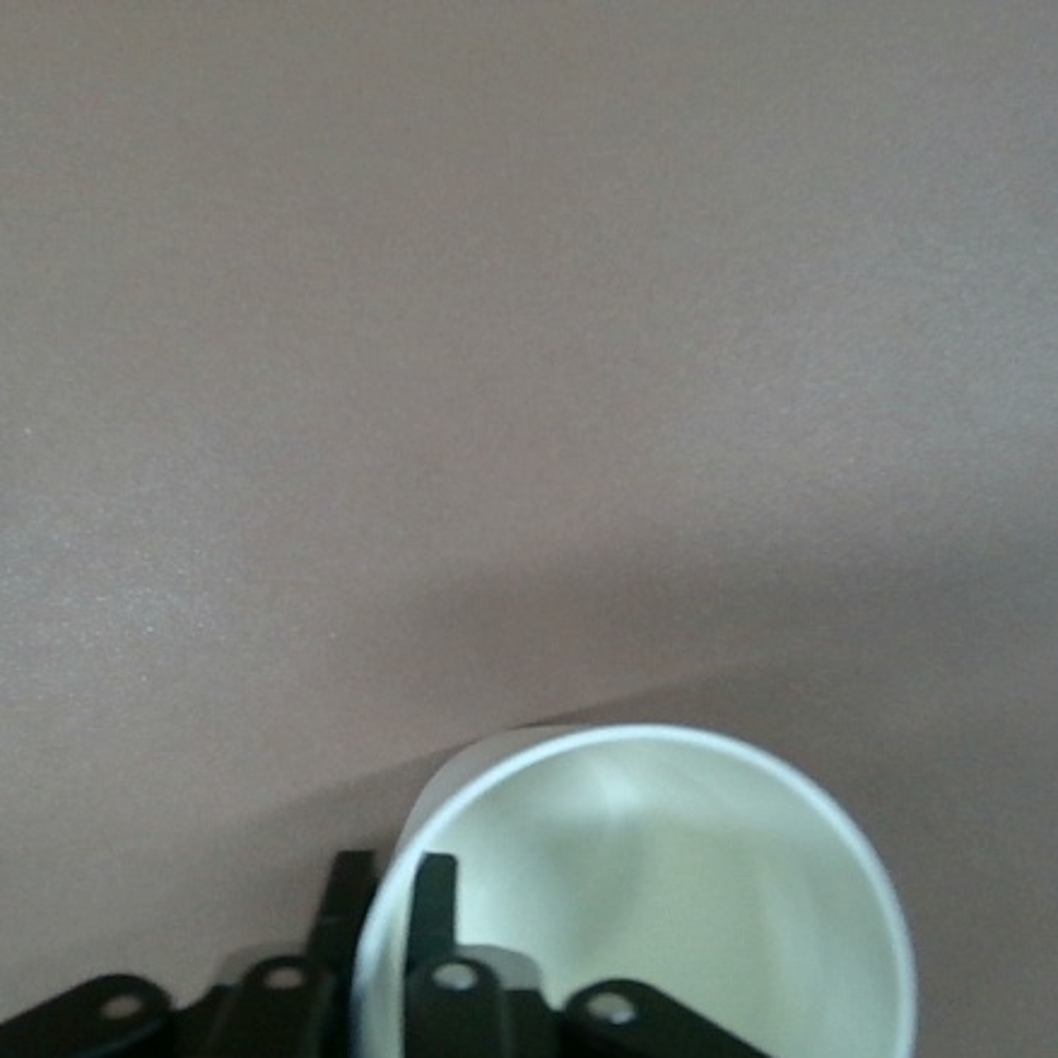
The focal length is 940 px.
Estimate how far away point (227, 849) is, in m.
0.206
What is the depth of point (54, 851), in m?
0.205
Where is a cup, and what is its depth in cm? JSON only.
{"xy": [666, 856], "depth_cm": 20.3}
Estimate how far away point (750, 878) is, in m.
0.182
